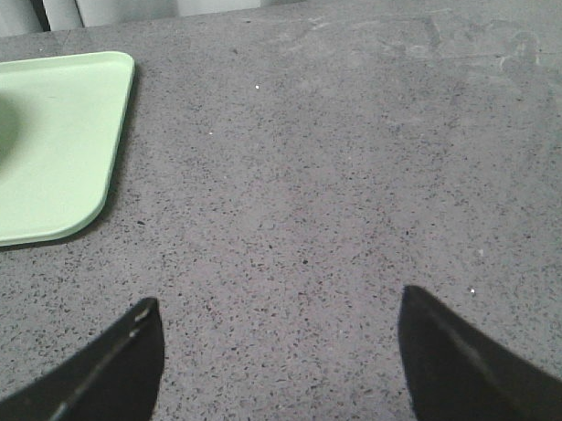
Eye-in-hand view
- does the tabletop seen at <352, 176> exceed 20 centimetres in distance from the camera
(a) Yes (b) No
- a
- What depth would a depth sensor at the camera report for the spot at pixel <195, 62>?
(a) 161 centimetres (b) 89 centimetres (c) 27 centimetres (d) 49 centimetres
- d
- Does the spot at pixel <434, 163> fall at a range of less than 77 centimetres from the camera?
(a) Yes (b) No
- a
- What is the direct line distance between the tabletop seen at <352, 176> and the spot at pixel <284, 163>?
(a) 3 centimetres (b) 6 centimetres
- b
